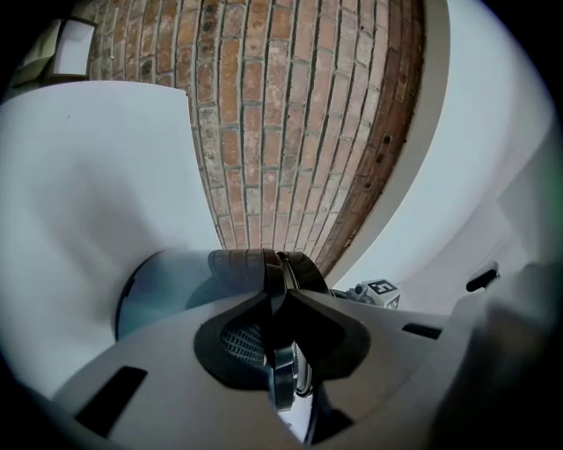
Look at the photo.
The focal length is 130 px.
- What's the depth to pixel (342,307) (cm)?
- Pixel (342,307) is at a depth of 7.0 centimetres.
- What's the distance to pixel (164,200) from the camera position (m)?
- The estimated depth of pixel (164,200) from the camera is 0.202 metres.
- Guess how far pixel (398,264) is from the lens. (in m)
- Pixel (398,264) sits 0.764 metres from the camera.
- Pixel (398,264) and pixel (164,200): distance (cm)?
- The real-world distance between pixel (398,264) and pixel (164,200) is approximately 128.1 centimetres.
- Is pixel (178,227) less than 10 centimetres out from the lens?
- no
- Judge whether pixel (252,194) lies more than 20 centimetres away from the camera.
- yes
